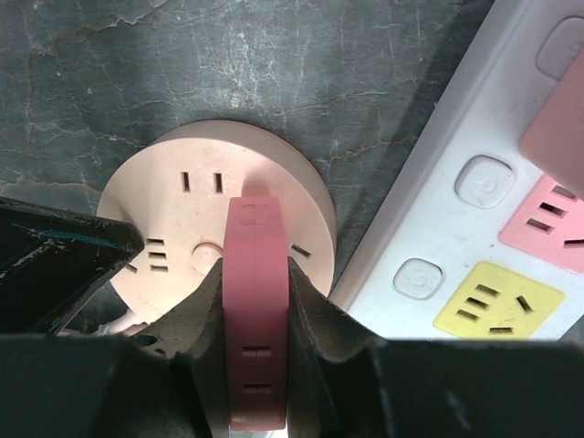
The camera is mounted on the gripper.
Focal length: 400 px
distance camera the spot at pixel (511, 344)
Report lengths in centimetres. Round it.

4

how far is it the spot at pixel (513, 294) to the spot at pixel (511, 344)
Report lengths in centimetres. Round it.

13

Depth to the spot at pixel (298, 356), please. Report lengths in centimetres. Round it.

8

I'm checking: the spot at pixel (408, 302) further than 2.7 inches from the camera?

Yep

